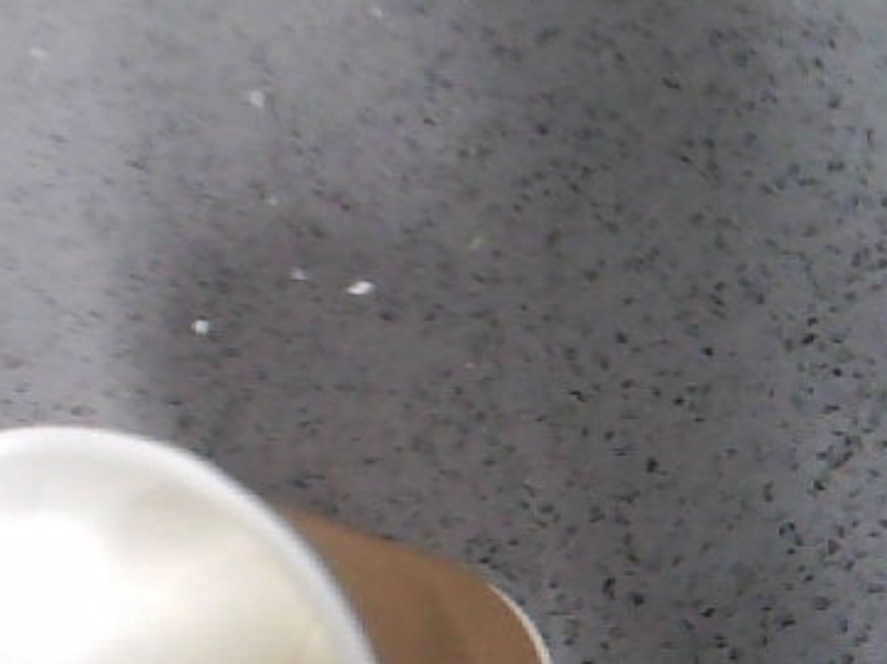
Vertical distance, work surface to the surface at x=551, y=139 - 0.0 inches
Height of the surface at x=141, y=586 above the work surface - 3.5 inches
